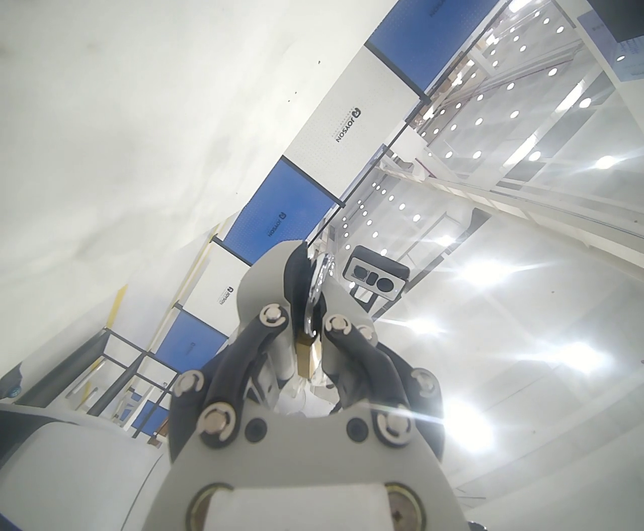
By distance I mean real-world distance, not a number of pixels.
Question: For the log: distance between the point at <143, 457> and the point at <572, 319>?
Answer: Approx. 552 cm.

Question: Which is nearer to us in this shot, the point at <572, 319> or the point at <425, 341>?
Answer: The point at <572, 319>.

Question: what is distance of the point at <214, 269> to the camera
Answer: Approx. 377 cm.

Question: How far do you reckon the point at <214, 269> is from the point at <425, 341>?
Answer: Approx. 529 cm.

